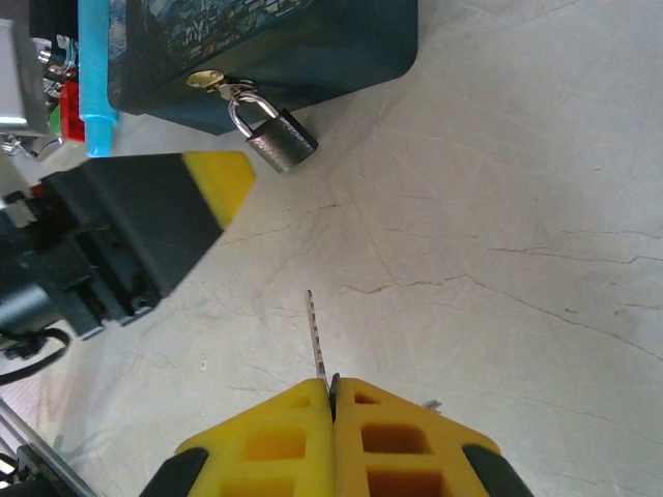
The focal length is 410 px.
> Can you tell how far the padlock is from the camera?
About 22.3 centimetres from the camera.
> How wide does the hand have to open to take the padlock?
2.8 centimetres, roughly.
> Along its longest axis, how long is the padlock?
Maybe 4.8 centimetres.
